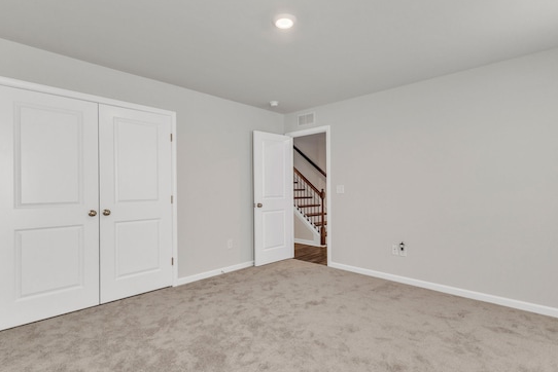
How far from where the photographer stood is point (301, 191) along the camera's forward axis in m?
7.15

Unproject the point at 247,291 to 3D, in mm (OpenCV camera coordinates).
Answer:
(-360, 1215, 3406)

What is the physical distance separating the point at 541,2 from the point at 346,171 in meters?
2.63

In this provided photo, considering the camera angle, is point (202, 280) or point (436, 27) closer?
point (436, 27)

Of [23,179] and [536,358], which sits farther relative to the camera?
[23,179]

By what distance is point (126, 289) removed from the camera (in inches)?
127

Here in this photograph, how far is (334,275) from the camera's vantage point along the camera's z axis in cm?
402

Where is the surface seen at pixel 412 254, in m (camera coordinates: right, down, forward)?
(1.64, 0.84, 3.65)

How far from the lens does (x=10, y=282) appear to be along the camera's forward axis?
2.53m

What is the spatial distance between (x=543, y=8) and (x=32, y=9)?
3630 mm

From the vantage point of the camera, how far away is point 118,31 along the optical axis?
2396mm

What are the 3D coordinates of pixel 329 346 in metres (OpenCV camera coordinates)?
(0.38, 1.20, 2.20)

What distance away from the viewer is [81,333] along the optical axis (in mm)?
2427

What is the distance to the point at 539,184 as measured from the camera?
9.23 ft

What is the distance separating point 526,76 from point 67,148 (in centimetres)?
447

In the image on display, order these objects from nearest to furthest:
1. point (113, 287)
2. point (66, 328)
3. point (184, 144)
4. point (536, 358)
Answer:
point (536, 358), point (66, 328), point (113, 287), point (184, 144)

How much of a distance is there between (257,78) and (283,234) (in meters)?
2.52

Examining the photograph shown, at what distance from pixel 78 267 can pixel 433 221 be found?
3.85 metres

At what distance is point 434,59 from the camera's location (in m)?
2.95

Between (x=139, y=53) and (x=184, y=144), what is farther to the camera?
(x=184, y=144)

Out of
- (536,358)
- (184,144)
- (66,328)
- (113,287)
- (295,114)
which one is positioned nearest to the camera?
(536,358)

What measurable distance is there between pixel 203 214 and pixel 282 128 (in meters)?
2.09

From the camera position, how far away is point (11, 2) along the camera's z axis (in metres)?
2.04
